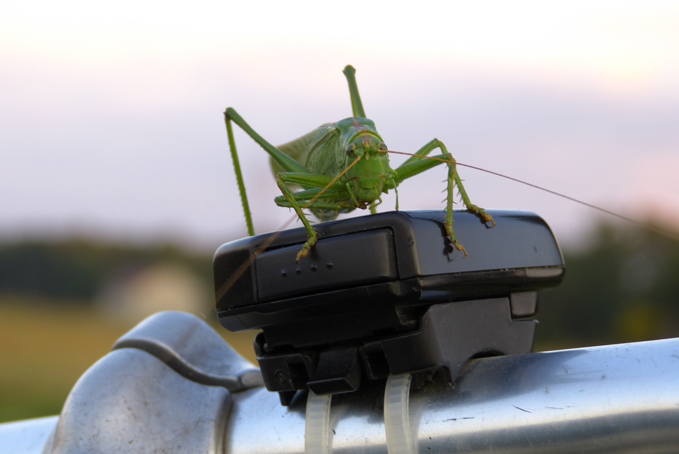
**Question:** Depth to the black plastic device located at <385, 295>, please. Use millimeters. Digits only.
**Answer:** 157

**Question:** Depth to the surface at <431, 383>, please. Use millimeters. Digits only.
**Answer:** 161

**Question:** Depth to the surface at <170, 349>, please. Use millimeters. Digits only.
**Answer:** 185

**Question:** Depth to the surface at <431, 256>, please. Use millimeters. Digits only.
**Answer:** 158

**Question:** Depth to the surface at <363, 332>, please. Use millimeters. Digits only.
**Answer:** 163

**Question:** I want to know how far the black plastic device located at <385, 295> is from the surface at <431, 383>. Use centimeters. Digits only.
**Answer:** 1.6

